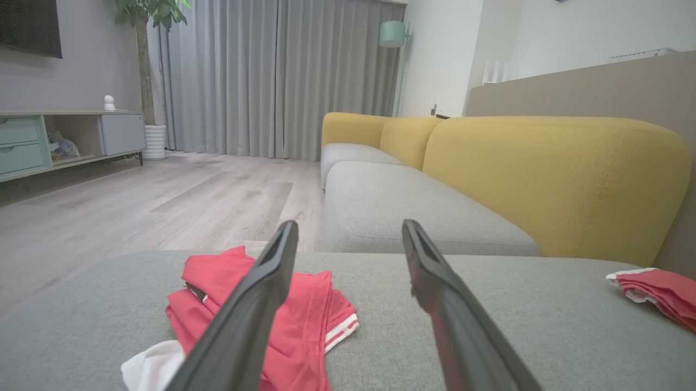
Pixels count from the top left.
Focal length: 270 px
<question>How far away does the spot at pixel x=154, y=79 sit from the point where this was shot? [m] Digits only.</question>
<answer>3.1</answer>
<question>How far away does the spot at pixel x=269, y=77 sit from the point where this was shot? [m] Digits only.</question>
<answer>3.3</answer>
<question>How far away does the spot at pixel x=380, y=60 sit from the point where this was shot? [m] Digits only.</question>
<answer>3.4</answer>
<question>How far away does the spot at pixel x=170, y=49 sit from the point where this was shot? [m] Digits only.</question>
<answer>3.1</answer>
<question>How far away does the spot at pixel x=596, y=49 sit from the point where this was shot? [m] Digits only.</question>
<answer>1.2</answer>
